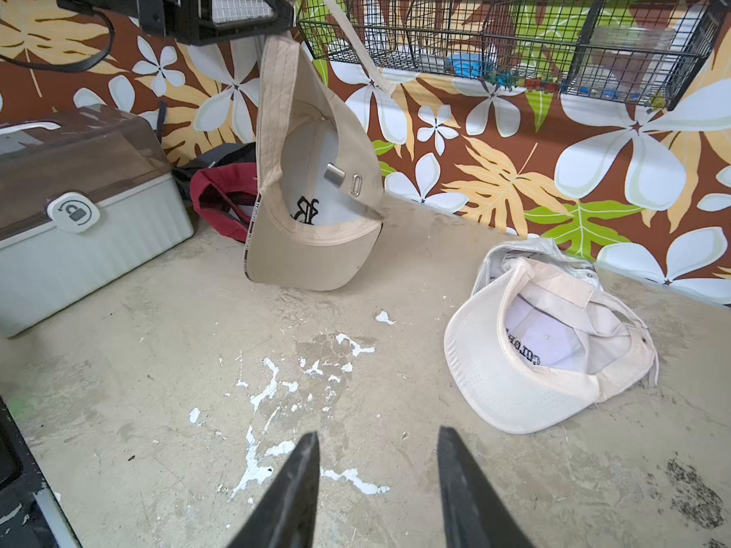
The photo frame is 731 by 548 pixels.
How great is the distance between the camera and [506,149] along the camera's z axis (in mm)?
592

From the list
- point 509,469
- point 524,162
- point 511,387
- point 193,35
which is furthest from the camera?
point 524,162

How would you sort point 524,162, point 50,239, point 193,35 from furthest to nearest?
point 524,162 > point 50,239 > point 193,35

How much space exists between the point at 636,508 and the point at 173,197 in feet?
2.529

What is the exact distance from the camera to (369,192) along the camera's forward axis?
1.318ft

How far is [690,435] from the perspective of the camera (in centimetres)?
34.3

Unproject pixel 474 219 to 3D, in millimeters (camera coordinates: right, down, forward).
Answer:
(257, -120, 711)

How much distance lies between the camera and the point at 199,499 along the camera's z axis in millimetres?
320

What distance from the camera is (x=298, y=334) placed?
46.5 centimetres

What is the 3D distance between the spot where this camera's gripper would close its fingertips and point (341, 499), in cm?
27.6

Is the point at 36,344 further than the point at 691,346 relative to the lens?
Yes

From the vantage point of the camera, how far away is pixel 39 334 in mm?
481

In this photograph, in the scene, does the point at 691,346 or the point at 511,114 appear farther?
the point at 511,114

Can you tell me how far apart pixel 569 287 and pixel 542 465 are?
8.79 inches

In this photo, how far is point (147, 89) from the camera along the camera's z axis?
2.135ft

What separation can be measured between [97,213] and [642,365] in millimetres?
805

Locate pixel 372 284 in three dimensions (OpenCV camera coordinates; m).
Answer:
(0.013, 0.016, 0.538)

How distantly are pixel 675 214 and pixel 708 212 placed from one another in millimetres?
38

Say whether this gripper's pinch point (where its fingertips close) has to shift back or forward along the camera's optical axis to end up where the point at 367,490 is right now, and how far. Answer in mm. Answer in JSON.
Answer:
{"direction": "forward", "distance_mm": 225}

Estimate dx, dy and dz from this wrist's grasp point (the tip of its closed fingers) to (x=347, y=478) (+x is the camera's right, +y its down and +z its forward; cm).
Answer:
(-2.2, 15.2, 23.3)

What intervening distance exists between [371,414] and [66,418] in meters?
0.370

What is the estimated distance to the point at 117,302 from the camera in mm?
522

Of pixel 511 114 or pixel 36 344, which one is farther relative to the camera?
pixel 511 114

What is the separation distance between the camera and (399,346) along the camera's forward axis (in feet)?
1.462

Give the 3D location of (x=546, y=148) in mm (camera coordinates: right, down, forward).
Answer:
(333, -215, 551)

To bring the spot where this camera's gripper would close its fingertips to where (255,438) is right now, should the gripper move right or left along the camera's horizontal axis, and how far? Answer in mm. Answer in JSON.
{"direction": "left", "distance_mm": 131}

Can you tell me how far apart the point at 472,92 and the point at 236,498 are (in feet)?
2.246
